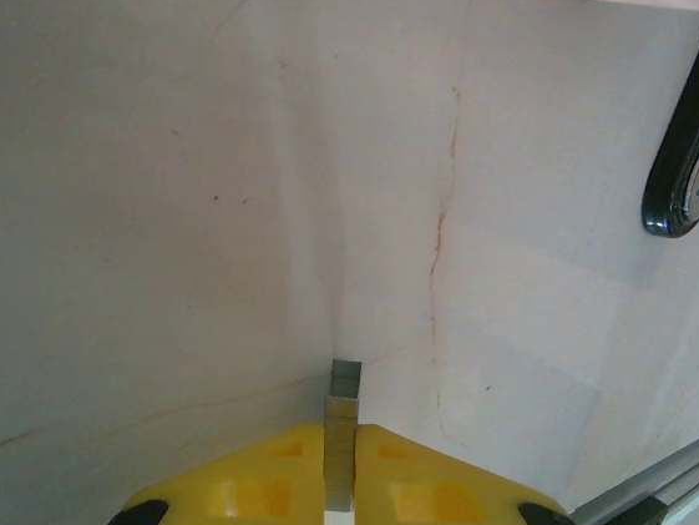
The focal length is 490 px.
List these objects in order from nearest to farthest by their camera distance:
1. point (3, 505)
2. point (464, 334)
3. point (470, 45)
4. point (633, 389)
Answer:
1. point (3, 505)
2. point (470, 45)
3. point (464, 334)
4. point (633, 389)

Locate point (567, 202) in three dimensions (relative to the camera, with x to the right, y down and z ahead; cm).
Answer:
(5.6, -1.5, 12.7)

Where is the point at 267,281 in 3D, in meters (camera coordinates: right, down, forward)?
(-0.013, 0.003, 0.079)

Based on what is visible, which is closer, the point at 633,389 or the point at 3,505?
the point at 3,505

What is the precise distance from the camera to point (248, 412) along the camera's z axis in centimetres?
8.6

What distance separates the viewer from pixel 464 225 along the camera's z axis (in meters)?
0.105

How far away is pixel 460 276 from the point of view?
0.110 metres

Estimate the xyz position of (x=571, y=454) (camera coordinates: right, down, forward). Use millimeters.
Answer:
(88, 76, 193)

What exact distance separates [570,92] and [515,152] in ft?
0.066

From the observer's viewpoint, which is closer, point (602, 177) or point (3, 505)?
point (3, 505)

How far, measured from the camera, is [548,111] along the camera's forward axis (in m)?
0.109

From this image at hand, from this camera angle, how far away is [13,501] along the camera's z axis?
6.5cm

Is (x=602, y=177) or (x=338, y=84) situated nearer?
(x=338, y=84)

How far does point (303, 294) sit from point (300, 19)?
0.043 metres

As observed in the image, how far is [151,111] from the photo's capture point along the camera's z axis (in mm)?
60

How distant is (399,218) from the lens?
0.303 ft

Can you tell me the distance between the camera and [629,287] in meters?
0.170

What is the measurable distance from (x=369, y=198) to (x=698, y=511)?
50.7 centimetres

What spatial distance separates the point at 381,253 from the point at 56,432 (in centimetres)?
6.0

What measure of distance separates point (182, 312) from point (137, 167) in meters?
0.022

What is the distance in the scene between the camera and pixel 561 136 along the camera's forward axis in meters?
0.115

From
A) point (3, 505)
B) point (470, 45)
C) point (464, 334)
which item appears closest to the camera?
point (3, 505)

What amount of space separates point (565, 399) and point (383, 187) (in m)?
0.124
